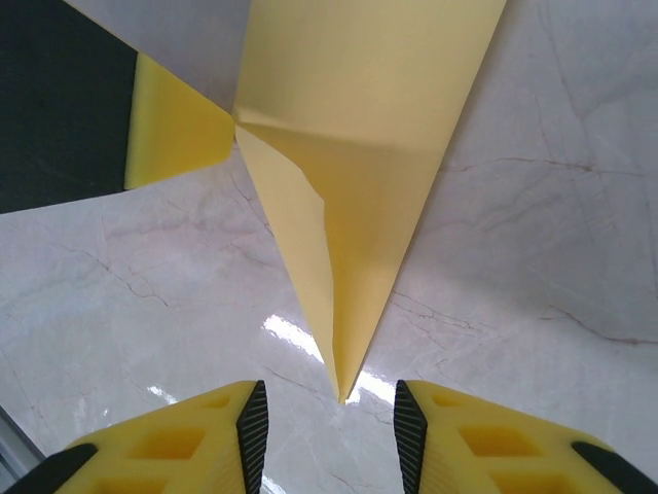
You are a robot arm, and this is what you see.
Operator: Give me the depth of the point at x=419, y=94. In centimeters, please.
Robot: 14.5 cm.
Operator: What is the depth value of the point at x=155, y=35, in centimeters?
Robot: 20.5 cm.
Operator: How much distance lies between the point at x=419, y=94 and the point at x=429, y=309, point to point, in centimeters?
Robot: 7.8 cm.
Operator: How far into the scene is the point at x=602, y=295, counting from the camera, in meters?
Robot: 0.123 m.
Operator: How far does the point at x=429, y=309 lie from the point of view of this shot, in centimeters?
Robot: 14.8 cm.
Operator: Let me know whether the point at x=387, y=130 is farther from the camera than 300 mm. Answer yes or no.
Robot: No.
